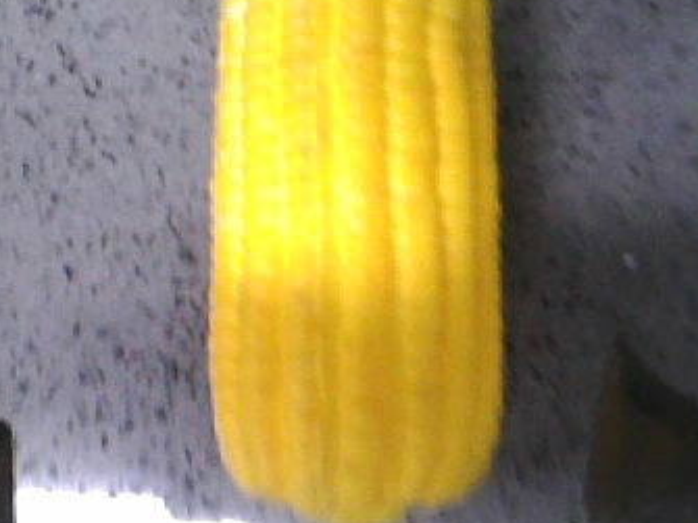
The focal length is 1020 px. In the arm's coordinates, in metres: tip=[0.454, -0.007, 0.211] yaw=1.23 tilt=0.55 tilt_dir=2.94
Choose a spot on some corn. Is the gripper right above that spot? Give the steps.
Corn: pixel (355, 321)
Going straight down, the gripper lands at: (326, 434)
Gap right in the image ≈ 0.005 m
Gap up in the image ≈ 0.018 m
Image right, in the arm's axes = (cos(yaw), sin(yaw)) = (cos(1.23), sin(1.23)) = (0.334, 0.942)
Image up, in the arm's axes = (-sin(yaw), cos(yaw)) = (-0.942, 0.334)
Move = gap right * image right + gap up * image up = 0.005 * (0.334, 0.942) + 0.018 * (-0.942, 0.334) = (-0.015, 0.011) m
Goal = tip + move = (0.454, -0.007) + (-0.015, 0.011) = (0.439, 0.004) m
Distance to move = sqrt((-0.015)^2 + 0.011^2) = 0.019 m
Lined up (within 0.02 m)? 0.019 < 0.02, so yes
